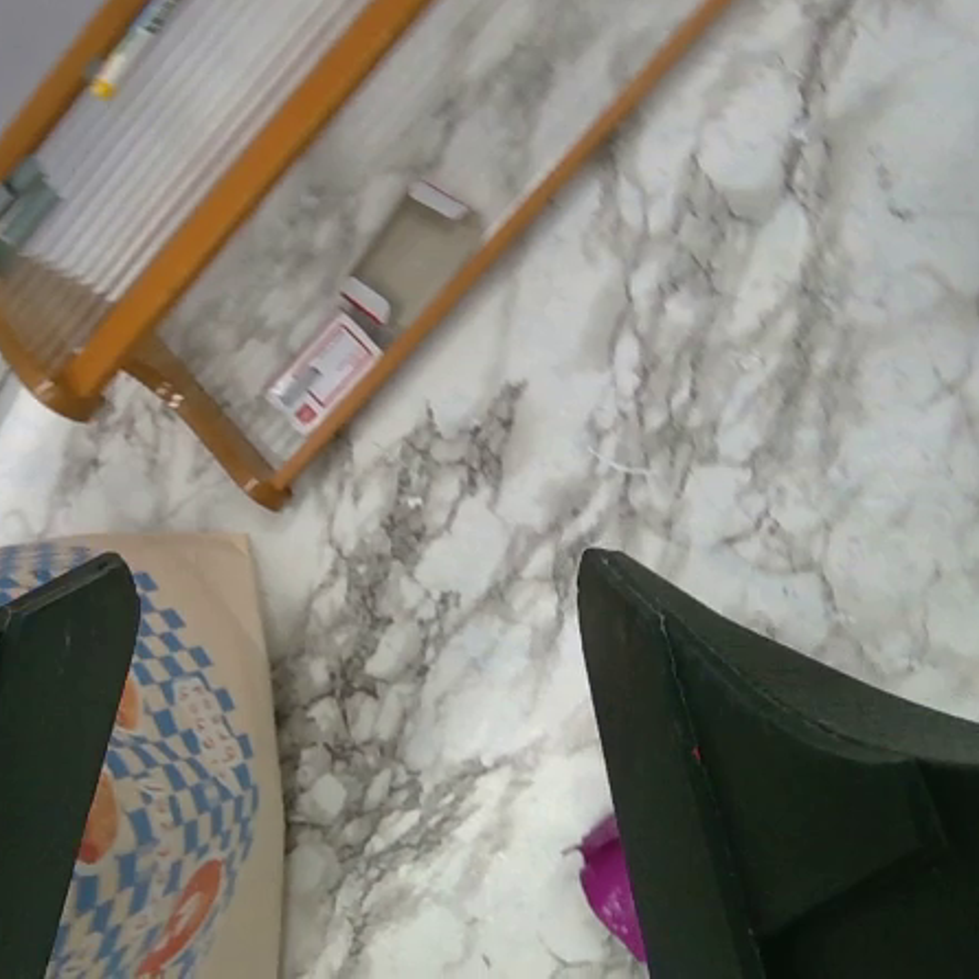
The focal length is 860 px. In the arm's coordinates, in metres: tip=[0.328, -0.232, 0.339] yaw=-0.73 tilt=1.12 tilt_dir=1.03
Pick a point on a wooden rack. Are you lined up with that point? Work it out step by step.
Wooden rack: at (126, 257)
Going straight down, the gripper lands at: (609, 620)
Error right in the image ≈ -0.184 m
Error up in the image ≈ 0.161 m
Image right, in the arm's axes = (cos(yaw), sin(yaw)) = (cos(-0.73), sin(-0.73)) = (0.745, -0.667)
Image up, in the arm's axes = (-sin(yaw), cos(yaw)) = (0.667, 0.745)
Move = error right × image right + error up × image up = -0.184 × (0.745, -0.667) + 0.161 × (0.667, 0.745) = (-0.030, 0.243) m
Target = tip + move = (0.328, -0.232) + (-0.030, 0.243) = (0.298, 0.011) m
Length of the move = √((-0.030)² + 0.243²) = 0.245 m
Lined up (within 0.02 m)? 0.245 ≥ 0.02, so no
